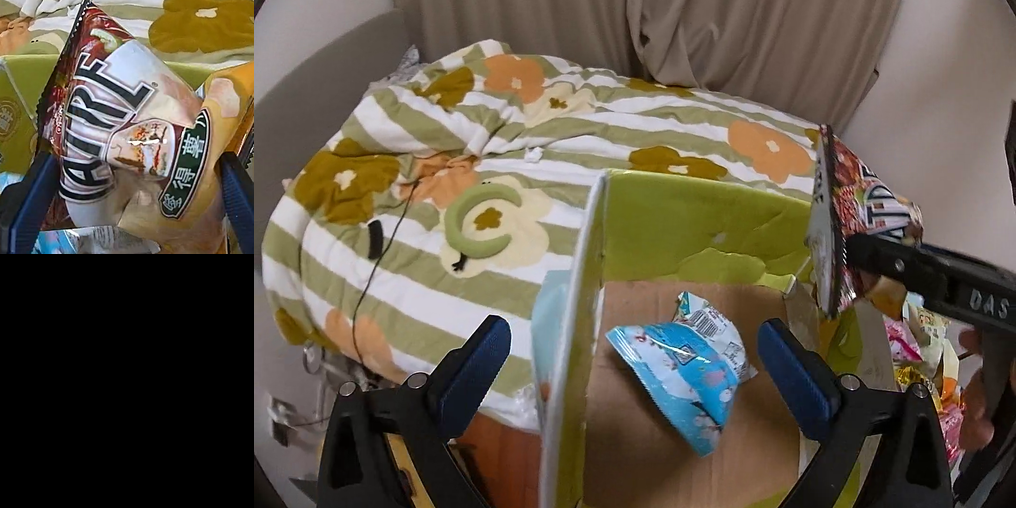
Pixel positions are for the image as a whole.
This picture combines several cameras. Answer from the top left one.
1. In the actual world, point (94,96) is how far from the chip bag at pixel (129,130)?
1.8 centimeters
2. How much more distant than point (54,195) is point (13,39)?
65.6 centimeters
3. Measure how far point (158,129) and point (122,205) are from each other.
3.4 centimeters
4. Camera distance of the chip bag at pixel (129,130)?
9.9 centimeters
5. please estimate depth for point (158,129)
10.0 centimeters
6. Tell me if point (164,84) is nearer to the camera than 5.1 centimeters. Answer yes or no.
no
